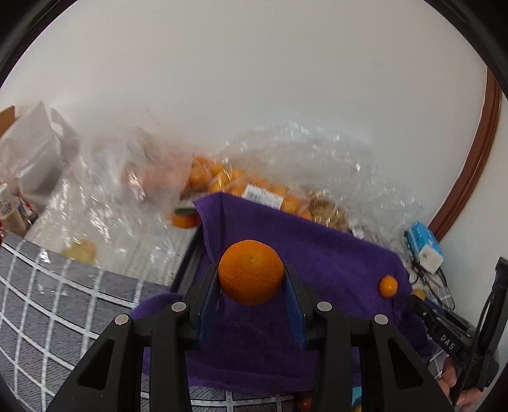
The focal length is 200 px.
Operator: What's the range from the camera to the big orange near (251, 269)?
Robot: Estimated at 10.1cm.
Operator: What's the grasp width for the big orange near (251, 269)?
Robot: That'd be about 3.7cm.
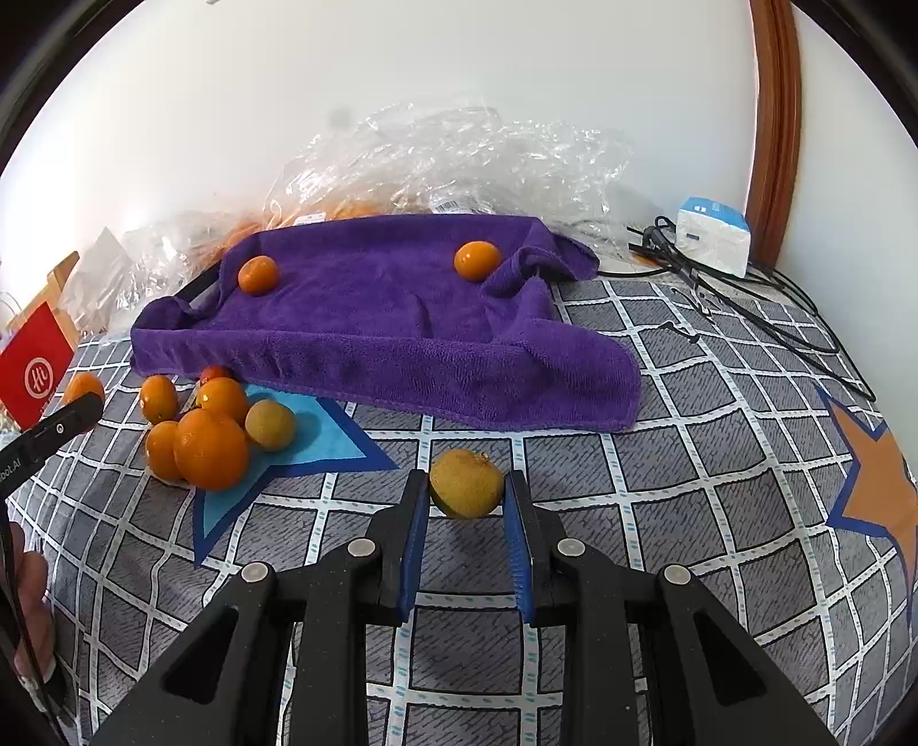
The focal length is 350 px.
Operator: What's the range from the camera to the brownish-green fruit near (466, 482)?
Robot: Estimated at 10.7cm.
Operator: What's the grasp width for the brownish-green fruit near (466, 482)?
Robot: That'd be about 2.3cm.
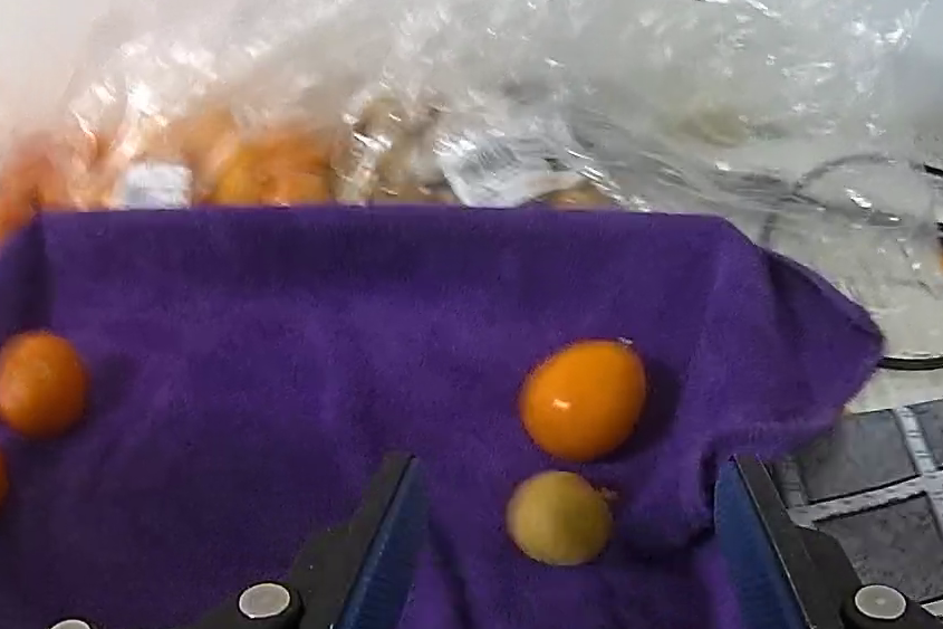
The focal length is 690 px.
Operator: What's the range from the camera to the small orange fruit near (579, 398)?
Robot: Estimated at 18.3cm.
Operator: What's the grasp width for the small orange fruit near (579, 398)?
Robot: That'd be about 3.6cm.
